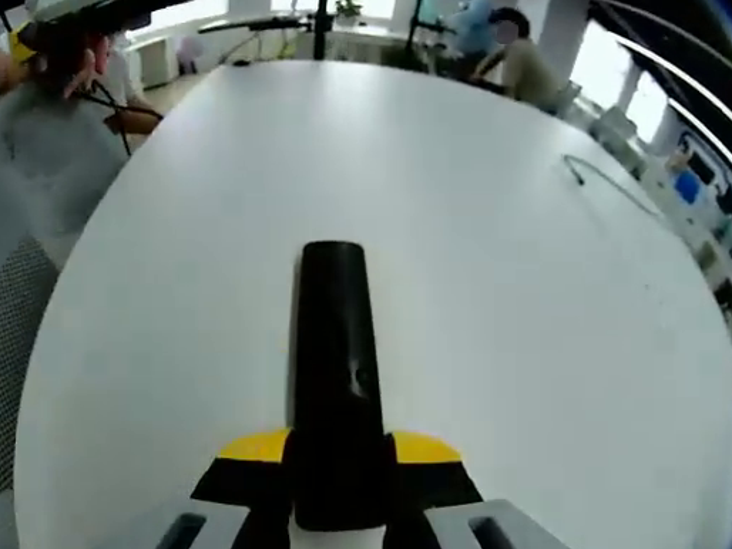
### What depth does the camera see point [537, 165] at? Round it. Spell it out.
thirty-eight centimetres

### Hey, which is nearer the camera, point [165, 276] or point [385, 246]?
point [165, 276]

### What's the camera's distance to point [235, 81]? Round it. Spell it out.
forty-three centimetres

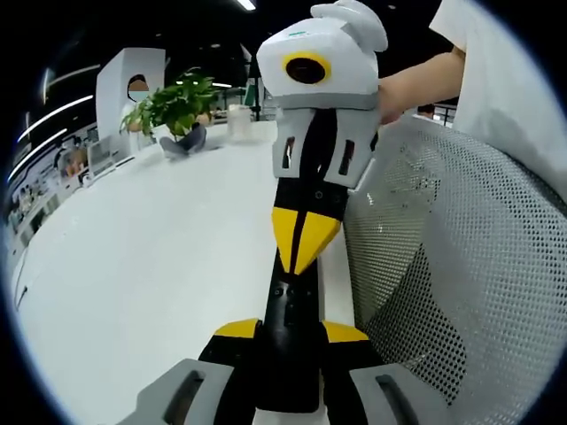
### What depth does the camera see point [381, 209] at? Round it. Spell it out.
twenty-one centimetres

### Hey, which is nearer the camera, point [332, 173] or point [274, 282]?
point [332, 173]

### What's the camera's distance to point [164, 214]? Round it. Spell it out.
twenty-four centimetres

